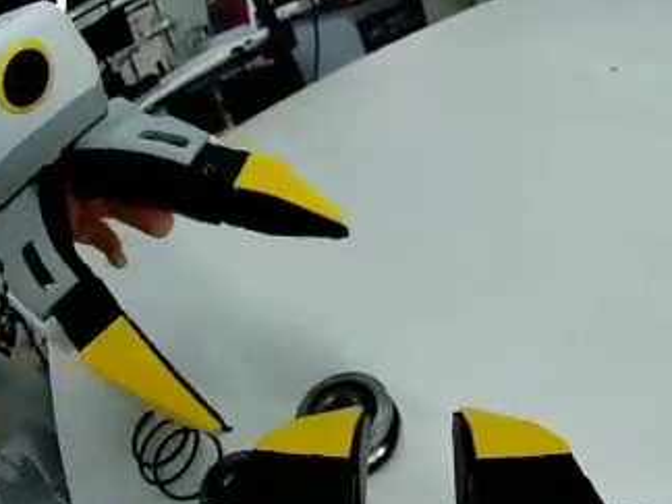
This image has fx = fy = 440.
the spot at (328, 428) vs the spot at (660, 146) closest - The spot at (328, 428).
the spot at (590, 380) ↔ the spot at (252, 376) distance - 0.167 m.
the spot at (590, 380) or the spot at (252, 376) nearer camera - The spot at (590, 380).
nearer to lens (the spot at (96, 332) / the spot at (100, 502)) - The spot at (96, 332).
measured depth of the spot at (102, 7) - 3.954 m.
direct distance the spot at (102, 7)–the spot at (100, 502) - 5.377 m.
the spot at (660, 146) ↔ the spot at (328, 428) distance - 0.293 m.
